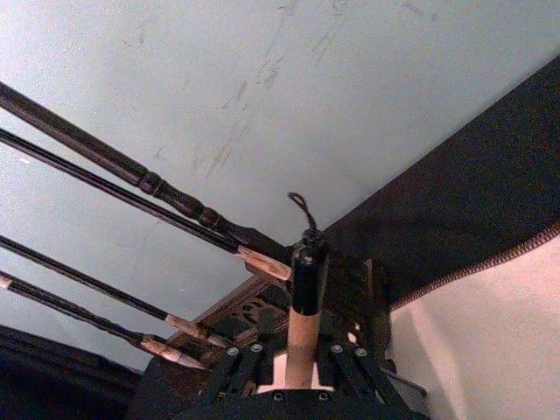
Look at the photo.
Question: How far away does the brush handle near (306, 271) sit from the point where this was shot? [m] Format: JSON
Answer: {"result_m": 0.130}

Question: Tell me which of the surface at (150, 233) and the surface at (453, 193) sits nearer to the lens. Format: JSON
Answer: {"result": "surface at (453, 193)"}

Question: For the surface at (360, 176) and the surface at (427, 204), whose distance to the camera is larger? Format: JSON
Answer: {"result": "surface at (360, 176)"}

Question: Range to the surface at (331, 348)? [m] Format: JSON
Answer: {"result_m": 0.145}

